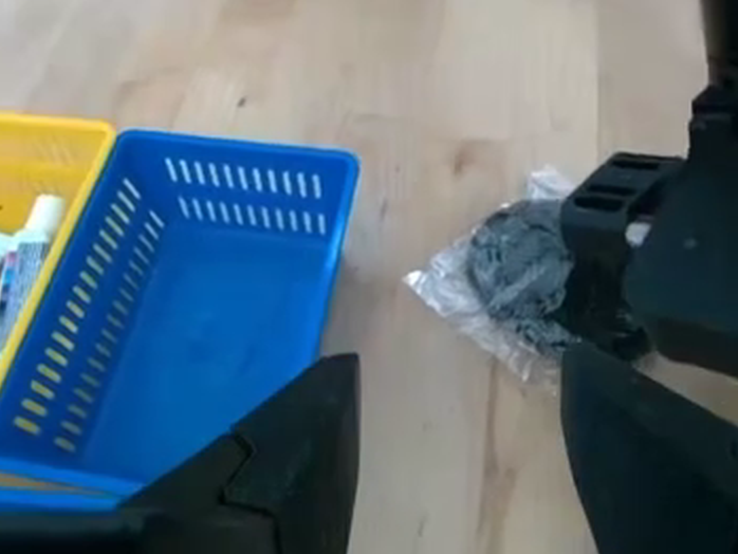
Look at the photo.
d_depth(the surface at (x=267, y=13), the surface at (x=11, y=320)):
0.11 metres
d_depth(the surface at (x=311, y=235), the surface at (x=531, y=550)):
0.07 metres
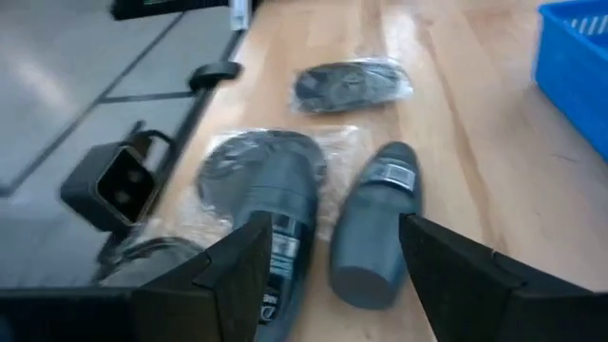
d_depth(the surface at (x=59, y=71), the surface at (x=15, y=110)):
0.32 metres
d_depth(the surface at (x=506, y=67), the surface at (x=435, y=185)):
0.07 metres
